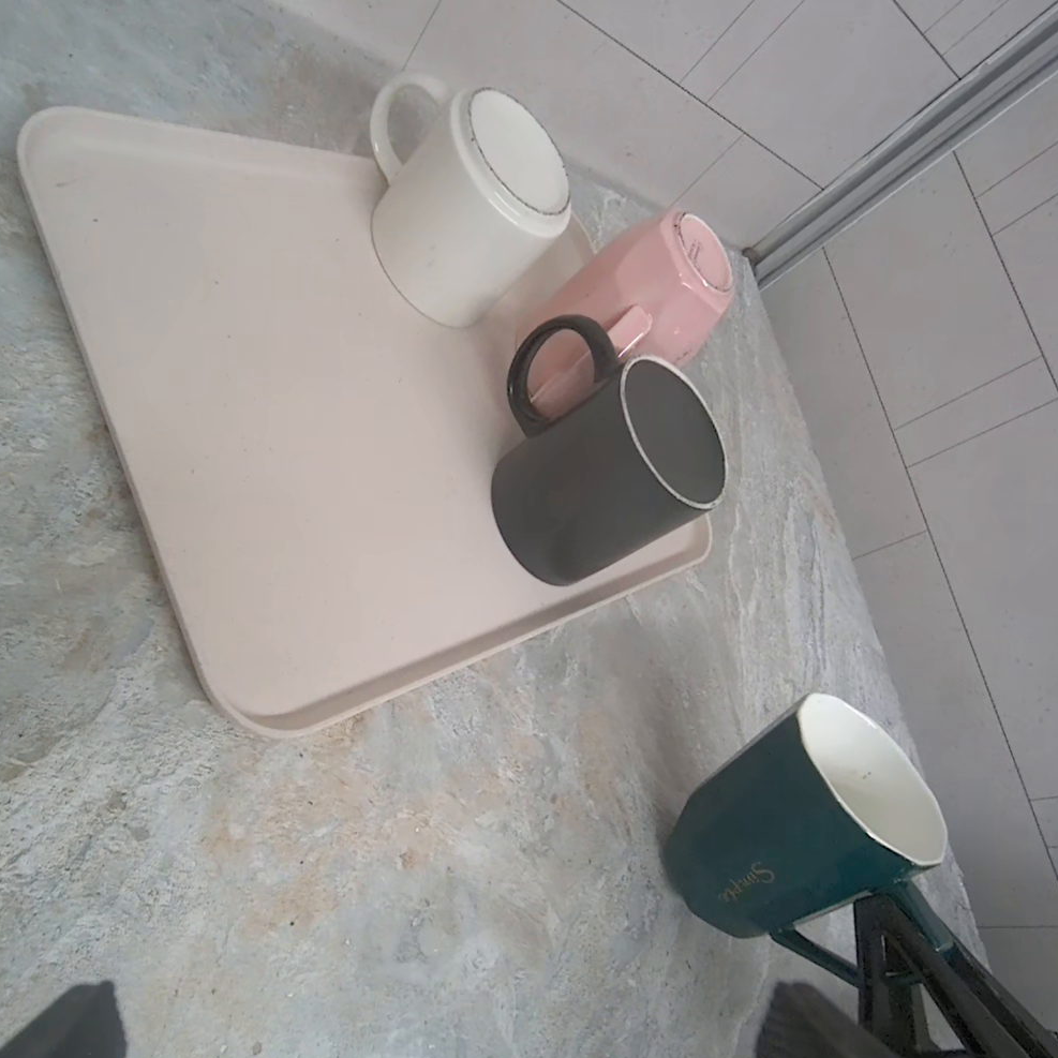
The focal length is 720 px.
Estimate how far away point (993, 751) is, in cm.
63.3
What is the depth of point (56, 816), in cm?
23.7
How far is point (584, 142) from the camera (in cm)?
60.1
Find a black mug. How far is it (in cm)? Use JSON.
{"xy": [616, 470], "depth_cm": 33.6}
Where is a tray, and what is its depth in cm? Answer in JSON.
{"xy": [309, 420], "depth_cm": 34.1}
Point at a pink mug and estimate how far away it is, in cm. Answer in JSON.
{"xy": [652, 286], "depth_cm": 38.1}
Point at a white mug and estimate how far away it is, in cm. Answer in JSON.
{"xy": [473, 210], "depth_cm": 35.9}
